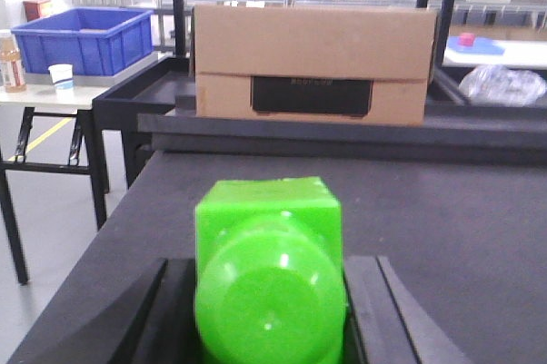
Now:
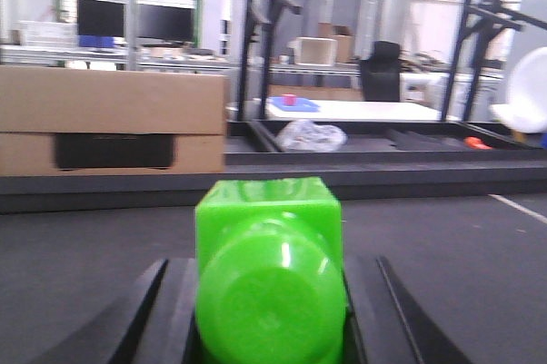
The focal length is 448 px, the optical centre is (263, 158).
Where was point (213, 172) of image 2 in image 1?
[411, 124]
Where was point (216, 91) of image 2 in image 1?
[425, 30]
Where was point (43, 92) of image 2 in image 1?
[245, 33]
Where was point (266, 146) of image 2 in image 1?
[450, 96]
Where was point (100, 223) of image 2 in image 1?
[294, 170]
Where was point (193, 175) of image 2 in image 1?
[389, 125]
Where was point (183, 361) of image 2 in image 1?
on the gripper
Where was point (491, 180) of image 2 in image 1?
out of view
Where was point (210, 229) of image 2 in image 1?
moved
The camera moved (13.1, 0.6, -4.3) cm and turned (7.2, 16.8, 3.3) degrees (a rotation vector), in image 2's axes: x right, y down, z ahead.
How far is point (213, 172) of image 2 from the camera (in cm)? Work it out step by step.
In image 1: (411, 124)
Lens distortion: small
Without the rotation = (411, 124) rotated by (-7.2, -16.8, -3.3) degrees = (274, 177)
Parallax in x = 274 - 213 = 61 px
Pixels from centre = 274 - 263 = 11 px
Depth = (focal length * move right - pixels from centre * move ahead) / parallax = (448 * 13.1 - 11 * (-4.3)) / 61 = (5868.8 - (-47.3)) / 61 = 5916.1 / 61 = 97.0 cm
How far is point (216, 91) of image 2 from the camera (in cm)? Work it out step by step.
In image 1: (425, 30)
Lens distortion: small
Without the rotation = (425, 30) rotated by (-7.2, -16.8, -3.3) degrees = (279, 90)
Parallax in x = 279 - 216 = 63 px
Pixels from centre = 279 - 263 = 16 px
Depth = (focal length * move right - pixels from centre * move ahead) / parallax = (448 * 13.1 - 16 * (-4.3)) / 63 = (5868.8 - (-68.8)) / 63 = 5937.6 / 63 = 94.2 cm
